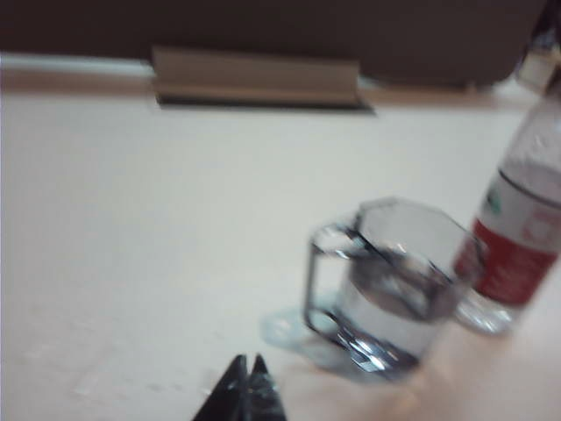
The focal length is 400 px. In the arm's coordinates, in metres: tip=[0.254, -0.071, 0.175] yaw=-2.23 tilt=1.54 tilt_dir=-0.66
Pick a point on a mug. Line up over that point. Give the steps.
Mug: pixel (385, 285)
Going straight down, the gripper lands: below the picture
Gap right in the picture: about 0.074 m
Gap up in the picture: about 0.117 m
Picture right, in the arm's axes = (cos(yaw), sin(yaw)) = (cos(-2.23), sin(-2.23)) = (-0.612, -0.790)
Picture up, in the arm's axes = (-sin(yaw), cos(yaw)) = (0.790, -0.612)
Move = gap right * picture right + gap up * picture up = 0.074 * (-0.612, -0.790) + 0.117 * (0.790, -0.612) = (0.047, -0.130) m
Goal = tip + move = (0.254, -0.071) + (0.047, -0.130) = (0.301, -0.201) m
Length of the move = sqrt(0.047^2 + (-0.130)^2) = 0.138 m
Already lined up (within 0.02 m)? 0.138 >= 0.02, so no
